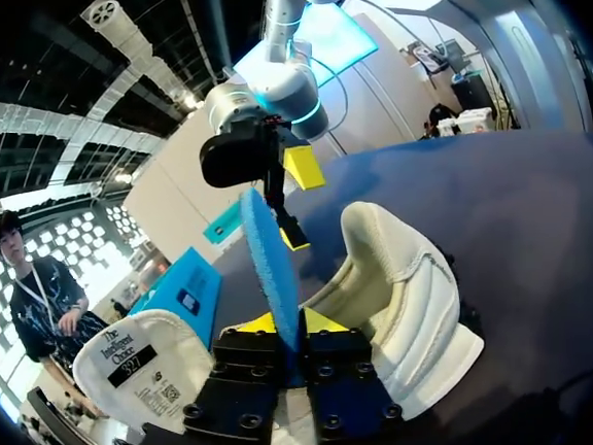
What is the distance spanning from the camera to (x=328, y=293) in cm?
13.1

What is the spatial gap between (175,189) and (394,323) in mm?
2473

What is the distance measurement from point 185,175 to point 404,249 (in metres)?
2.380

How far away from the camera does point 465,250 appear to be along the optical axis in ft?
0.530

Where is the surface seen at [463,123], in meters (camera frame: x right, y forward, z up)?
(1.616, 1.474, 0.964)

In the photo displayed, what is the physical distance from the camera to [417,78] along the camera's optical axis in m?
2.064

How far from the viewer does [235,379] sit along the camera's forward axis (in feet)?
0.202

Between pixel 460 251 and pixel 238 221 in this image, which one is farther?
pixel 238 221

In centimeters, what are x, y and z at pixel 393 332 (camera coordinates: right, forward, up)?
(4.0, 7.5, -4.5)

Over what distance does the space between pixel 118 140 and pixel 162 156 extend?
16.070 feet

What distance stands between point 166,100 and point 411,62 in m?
6.395

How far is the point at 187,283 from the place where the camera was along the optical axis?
442 millimetres

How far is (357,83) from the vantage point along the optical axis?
6.748ft

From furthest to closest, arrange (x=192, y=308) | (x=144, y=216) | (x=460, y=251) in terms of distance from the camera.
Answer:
(x=144, y=216), (x=192, y=308), (x=460, y=251)

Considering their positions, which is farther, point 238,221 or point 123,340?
point 238,221

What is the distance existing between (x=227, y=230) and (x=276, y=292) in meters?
1.637

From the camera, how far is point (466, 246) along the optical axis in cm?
16.4

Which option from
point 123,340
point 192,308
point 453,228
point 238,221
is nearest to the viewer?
point 123,340

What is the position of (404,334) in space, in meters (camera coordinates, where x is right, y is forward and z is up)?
(0.045, 0.074, -0.046)

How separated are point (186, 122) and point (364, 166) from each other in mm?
2082

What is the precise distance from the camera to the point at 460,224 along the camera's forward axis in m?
0.190

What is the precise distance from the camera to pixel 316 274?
0.319 metres

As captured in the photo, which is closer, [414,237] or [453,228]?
[414,237]
